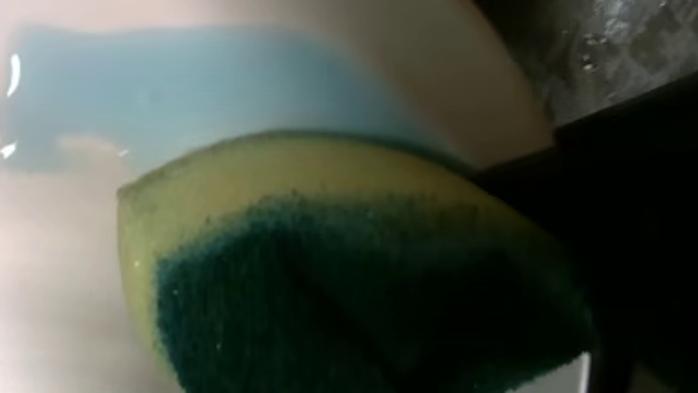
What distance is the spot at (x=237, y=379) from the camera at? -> approximately 0.075 meters
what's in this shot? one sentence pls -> A close-up of a yellow sponge with a dark green scouring side on a pale surface next to a light blue puddle, with a dark shape at the right edge.
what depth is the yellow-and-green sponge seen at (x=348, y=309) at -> approximately 0.076 meters
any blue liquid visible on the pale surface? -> Yes, a light blue puddle.
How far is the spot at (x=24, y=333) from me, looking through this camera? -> approximately 0.085 meters
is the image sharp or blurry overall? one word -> Blurry
